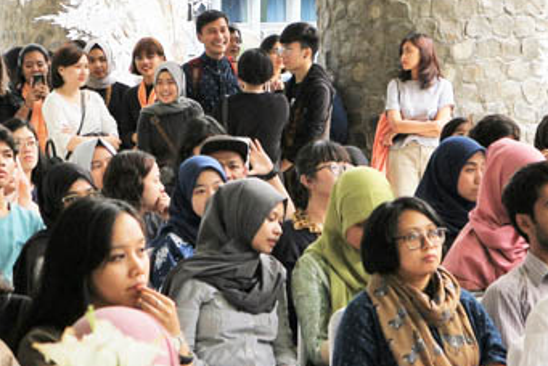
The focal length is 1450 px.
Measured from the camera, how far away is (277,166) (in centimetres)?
763

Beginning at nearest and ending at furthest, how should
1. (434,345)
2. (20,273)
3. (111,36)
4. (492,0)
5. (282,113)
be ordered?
(434,345) → (20,273) → (282,113) → (492,0) → (111,36)

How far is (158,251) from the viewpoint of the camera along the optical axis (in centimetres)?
500

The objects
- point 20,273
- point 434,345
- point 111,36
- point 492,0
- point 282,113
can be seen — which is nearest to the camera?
point 434,345

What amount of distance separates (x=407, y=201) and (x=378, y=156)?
487 cm

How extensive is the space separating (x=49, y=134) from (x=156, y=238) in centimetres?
284

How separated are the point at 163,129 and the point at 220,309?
294cm

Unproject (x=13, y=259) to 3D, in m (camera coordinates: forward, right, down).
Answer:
(5.25, -0.94, 0.28)

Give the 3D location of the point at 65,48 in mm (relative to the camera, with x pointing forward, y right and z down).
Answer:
(7789, -1119, -719)

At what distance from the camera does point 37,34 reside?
12453 millimetres

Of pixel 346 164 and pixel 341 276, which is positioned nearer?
pixel 341 276

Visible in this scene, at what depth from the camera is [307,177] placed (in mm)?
5425

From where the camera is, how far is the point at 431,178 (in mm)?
5710

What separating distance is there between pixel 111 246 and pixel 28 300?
488mm

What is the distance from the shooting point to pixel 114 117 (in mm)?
8779

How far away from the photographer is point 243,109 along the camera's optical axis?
24.6ft

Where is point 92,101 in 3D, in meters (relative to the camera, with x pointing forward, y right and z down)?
(7.95, -0.99, -0.44)

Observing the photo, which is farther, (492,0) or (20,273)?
(492,0)

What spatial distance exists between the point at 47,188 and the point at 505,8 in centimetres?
449

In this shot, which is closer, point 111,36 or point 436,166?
point 436,166

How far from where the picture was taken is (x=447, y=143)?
18.4ft

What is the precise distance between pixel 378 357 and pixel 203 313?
2.34 feet

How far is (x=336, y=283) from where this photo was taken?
447 cm
